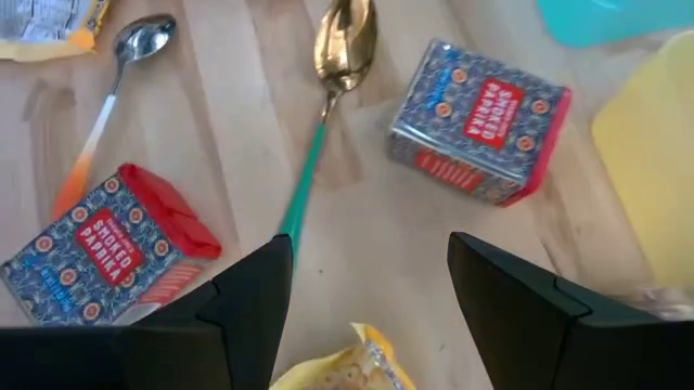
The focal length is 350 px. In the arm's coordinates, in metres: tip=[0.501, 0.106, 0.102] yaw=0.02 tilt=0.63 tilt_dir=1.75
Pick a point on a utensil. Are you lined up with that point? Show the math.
Utensil: pixel (145, 36)
Spot straight below the gripper: (381, 270)
Gap right in the image ≈ -0.159 m
Gap up in the image ≈ 0.157 m
Image right, in the arm's axes = (cos(yaw), sin(yaw)) = (cos(0.02), sin(0.02)) = (1.000, 0.020)
Image up, in the arm's axes = (-sin(yaw), cos(yaw)) = (-0.020, 1.000)
Move = gap right × image right + gap up × image up = -0.159 × (1.000, 0.020) + 0.157 × (-0.020, 1.000) = (-0.162, 0.154) m
Goal = tip + move = (0.501, 0.106) + (-0.162, 0.154) = (0.339, 0.260) m
Distance to move = √((-0.162)² + 0.154²) = 0.224 m
Lined up (within 0.02 m)? 0.224 ≥ 0.02, so no
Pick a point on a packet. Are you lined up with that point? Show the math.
Packet: pixel (362, 368)
Spot straight below the gripper: (381, 270)
Gap right in the image ≈ -0.010 m
Gap up in the image ≈ -0.048 m
Image right, in the arm's axes = (cos(yaw), sin(yaw)) = (cos(0.02), sin(0.02)) = (1.000, 0.020)
Image up, in the arm's axes = (-sin(yaw), cos(yaw)) = (-0.020, 1.000)
Move = gap right × image right + gap up × image up = -0.010 × (1.000, 0.020) + (-0.048) × (-0.020, 1.000) = (-0.009, -0.048) m
Goal = tip + move = (0.501, 0.106) + (-0.009, -0.048) = (0.492, 0.058) m
Distance to move = √((-0.009)² + (-0.048)²) = 0.049 m
Lined up (within 0.02 m)? 0.049 ≥ 0.02, so no
